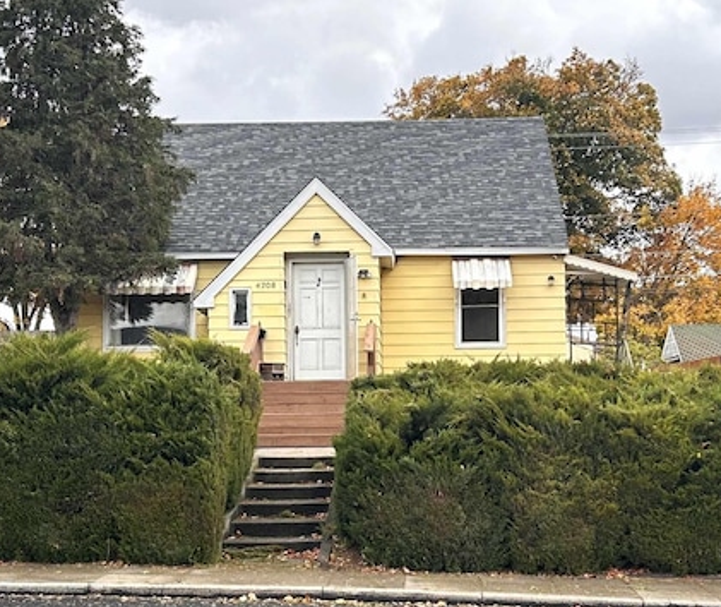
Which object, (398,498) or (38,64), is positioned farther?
(38,64)

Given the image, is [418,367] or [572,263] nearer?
[418,367]

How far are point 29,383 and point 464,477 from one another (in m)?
4.74

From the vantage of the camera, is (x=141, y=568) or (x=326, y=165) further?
(x=326, y=165)

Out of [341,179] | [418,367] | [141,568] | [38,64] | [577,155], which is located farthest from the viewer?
[577,155]

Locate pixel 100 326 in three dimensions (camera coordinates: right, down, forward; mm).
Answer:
(-5181, 460, 20610)

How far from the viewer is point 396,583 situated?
971 cm

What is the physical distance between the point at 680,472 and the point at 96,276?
11.4 m

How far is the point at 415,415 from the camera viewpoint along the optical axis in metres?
11.1

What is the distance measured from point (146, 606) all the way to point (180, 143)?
17265 mm

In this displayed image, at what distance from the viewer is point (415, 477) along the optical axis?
10.6 m

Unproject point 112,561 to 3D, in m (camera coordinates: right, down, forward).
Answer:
(-2.59, 2.68, 10.65)

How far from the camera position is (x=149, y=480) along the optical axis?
10.7 m

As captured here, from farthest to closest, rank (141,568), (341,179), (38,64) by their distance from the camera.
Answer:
(341,179) → (38,64) → (141,568)

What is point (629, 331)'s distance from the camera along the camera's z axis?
141 ft

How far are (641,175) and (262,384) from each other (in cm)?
2634

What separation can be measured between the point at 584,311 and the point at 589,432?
19451 mm

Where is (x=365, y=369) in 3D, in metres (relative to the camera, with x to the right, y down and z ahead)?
(0.09, 1.22, 19.19)

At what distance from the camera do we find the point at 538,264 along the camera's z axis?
20497mm

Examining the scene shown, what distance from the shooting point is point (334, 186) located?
902 inches

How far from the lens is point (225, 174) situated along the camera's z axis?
23.5 meters

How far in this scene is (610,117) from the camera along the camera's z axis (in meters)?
39.4

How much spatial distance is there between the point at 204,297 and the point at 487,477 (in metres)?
9.55
